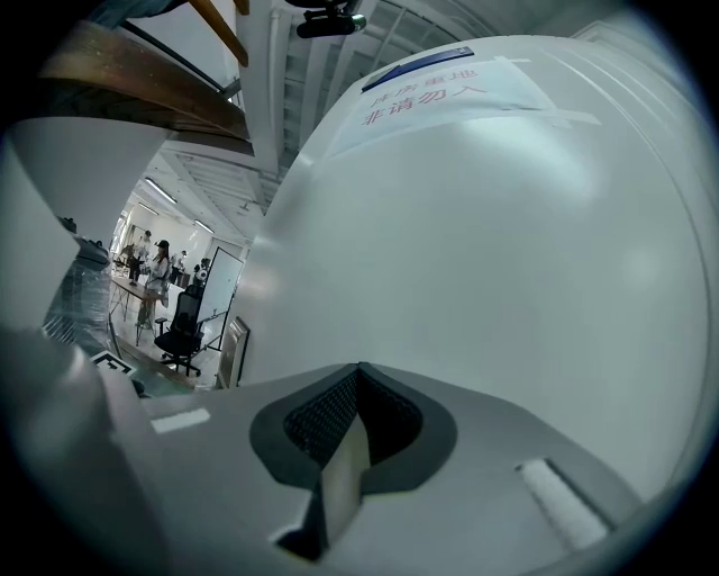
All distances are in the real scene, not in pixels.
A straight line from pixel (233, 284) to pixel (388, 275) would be 303.4 cm long.
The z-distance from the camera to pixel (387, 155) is 15.8 cm.
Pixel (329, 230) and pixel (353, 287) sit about 7.2 cm from each other.
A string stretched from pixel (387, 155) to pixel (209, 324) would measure 281.5 cm.
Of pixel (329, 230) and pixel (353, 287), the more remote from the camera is pixel (329, 230).
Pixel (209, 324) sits 186.7 cm from the camera.
